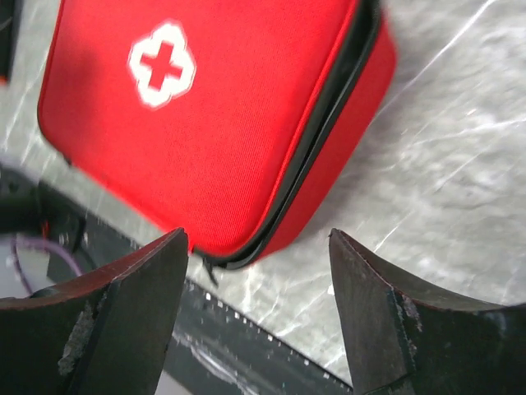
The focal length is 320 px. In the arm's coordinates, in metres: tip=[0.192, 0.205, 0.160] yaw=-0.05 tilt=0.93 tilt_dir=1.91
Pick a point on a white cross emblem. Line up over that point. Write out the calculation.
White cross emblem: at (161, 63)
Spot straight below the gripper: (342, 210)
Error right in the picture: about -0.108 m
Error up in the picture: about 0.111 m
Picture right, in the arm's axes = (cos(yaw), sin(yaw)) = (cos(-0.05), sin(-0.05)) = (0.999, -0.050)
Picture up, in the arm's axes = (-sin(yaw), cos(yaw)) = (0.050, 0.999)
Move = error right * picture right + error up * picture up = -0.108 * (0.999, -0.050) + 0.111 * (0.050, 0.999) = (-0.102, 0.116) m
New position = tip + move = (0.192, 0.205) + (-0.102, 0.116) = (0.090, 0.321) m
Length of the move = sqrt((-0.102)^2 + 0.116^2) = 0.154 m
Lined up to begin with (within 0.02 m)? 0.154 >= 0.02, so no
